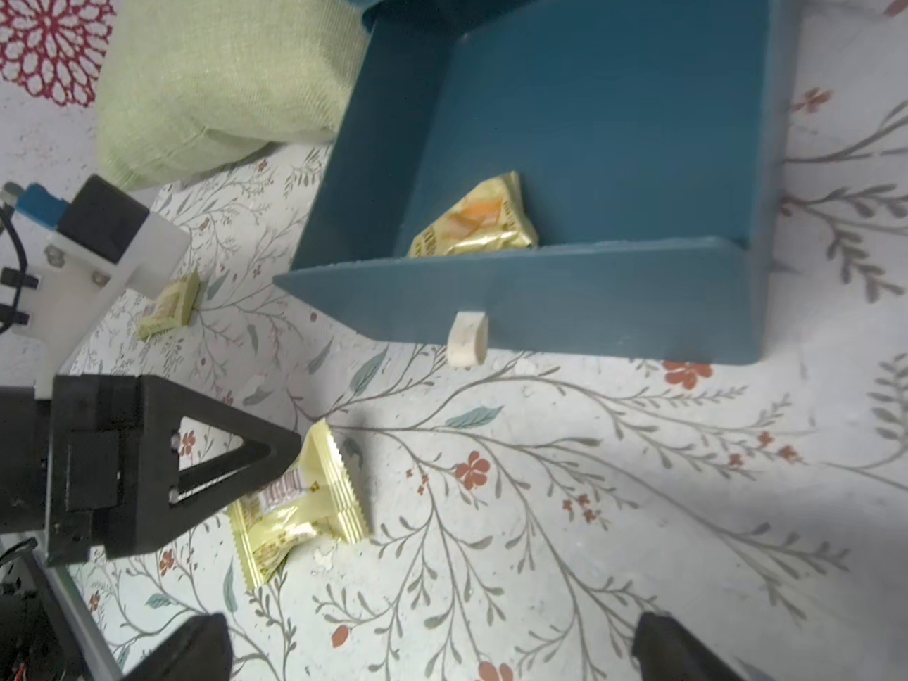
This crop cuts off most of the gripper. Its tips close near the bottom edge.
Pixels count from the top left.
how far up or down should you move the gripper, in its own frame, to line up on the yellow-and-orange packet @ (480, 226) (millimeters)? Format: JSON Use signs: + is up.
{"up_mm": 50}
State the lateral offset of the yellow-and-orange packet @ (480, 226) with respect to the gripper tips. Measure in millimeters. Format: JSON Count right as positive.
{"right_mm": 21}
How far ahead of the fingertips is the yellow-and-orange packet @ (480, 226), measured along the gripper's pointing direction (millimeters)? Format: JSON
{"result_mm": 154}
